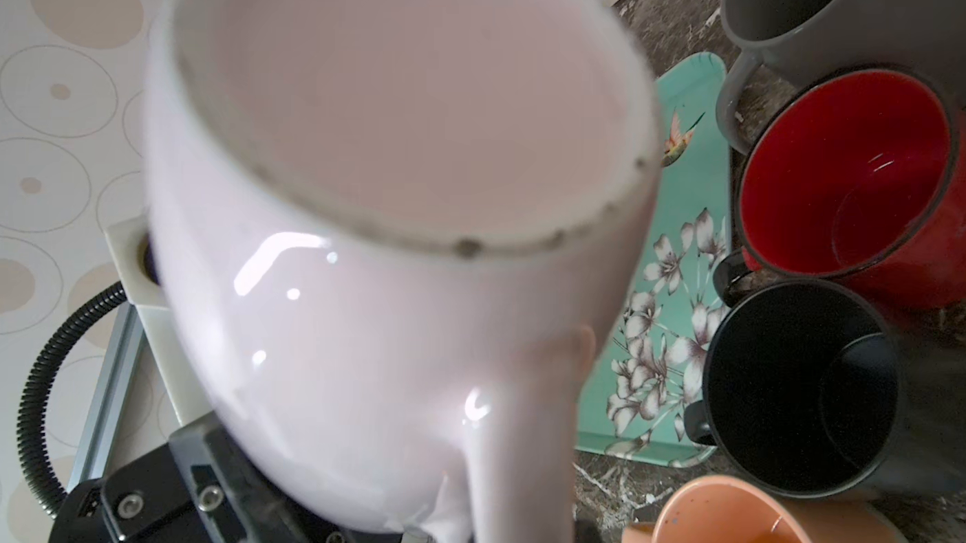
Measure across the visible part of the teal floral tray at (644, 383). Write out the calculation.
Real span ≈ 31.2 cm
Edge pixels: (643, 461), (678, 63)
Span in the image = sqrt((678 - 643)^2 + (461 - 63)^2) = 400 px
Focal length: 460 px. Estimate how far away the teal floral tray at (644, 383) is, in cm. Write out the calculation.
Depth = focal length * real span / span in the image = 460 * 31.2 / 400 = 35.9 cm
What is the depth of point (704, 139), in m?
0.374
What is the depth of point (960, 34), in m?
0.202
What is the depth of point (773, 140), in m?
0.228
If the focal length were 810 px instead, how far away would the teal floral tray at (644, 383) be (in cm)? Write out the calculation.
Depth = focal length * real span / span in the image = 810 * 31.2 / 400 = 63.2 cm
